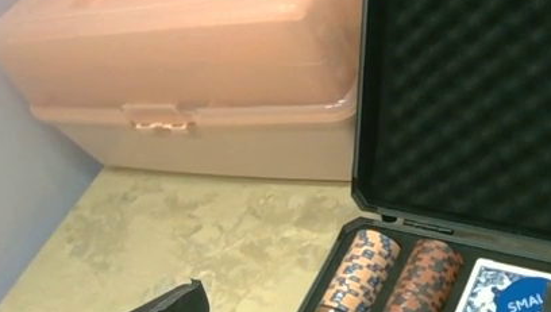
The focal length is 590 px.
How far off is the spot at <227, 19> from whoever took this picture?

0.485m

How far is the spot at <57, 228> from where the picture was taken?

0.758m

Tell me the distance from the camera to the spot at <408, 143>.

0.471m

